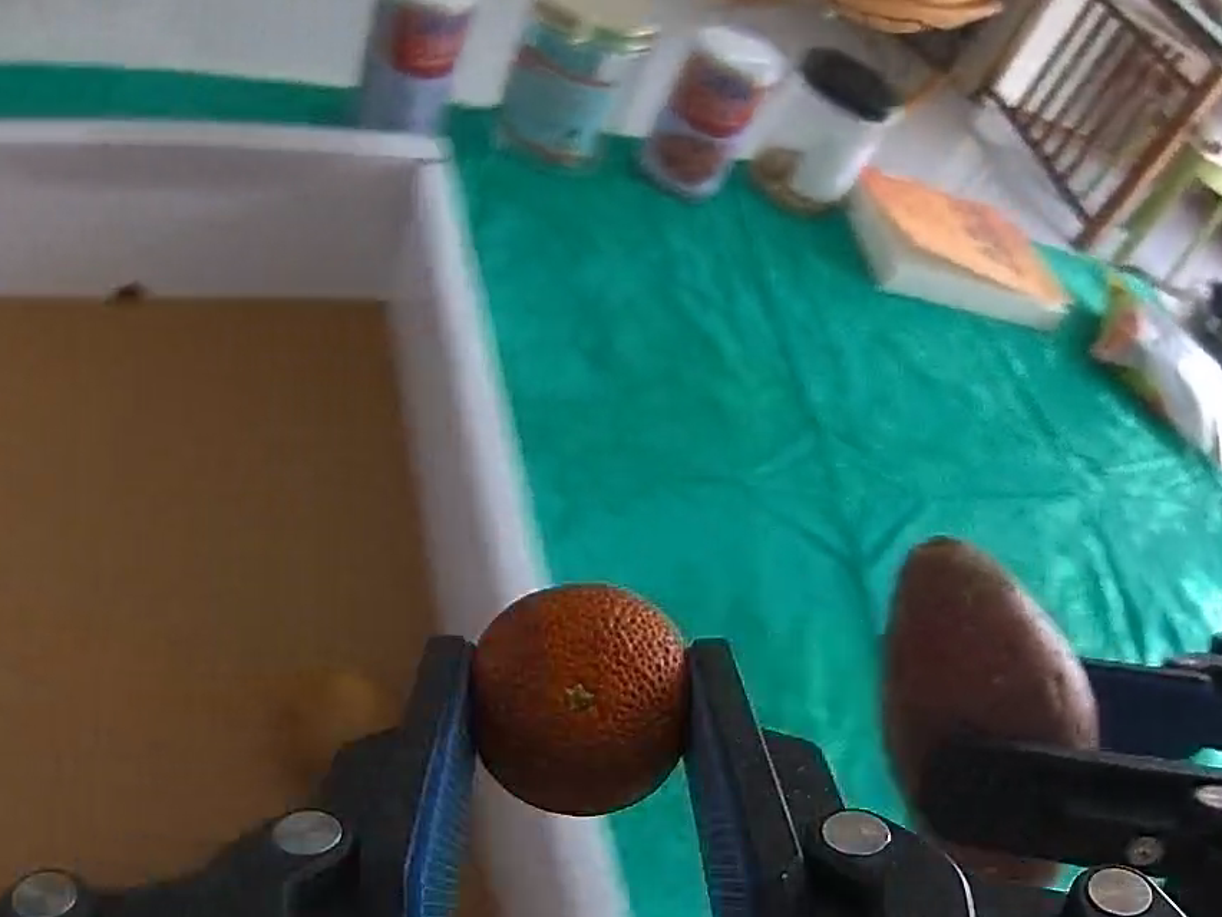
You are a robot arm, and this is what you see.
For the slowest grab of the book located at (930,247), should the gripper parked at the right or left edge of the picture be used?
=> left
If this shot were displayed mirrored, like a selfie preview, is the small orange located at (580,675) on the right or left of the book located at (930,247)?
=> right
Consider two claims. First: the book located at (930,247) is farther from the lens than the small orange located at (580,675). Second: the small orange located at (580,675) is farther from the lens than the book located at (930,247). Which one is correct, the second claim or the first claim?
=> the first claim
If a radar at the camera scanned the scene, which of the small orange located at (580,675) or the book located at (930,247) would give the longer echo delay?
=> the book
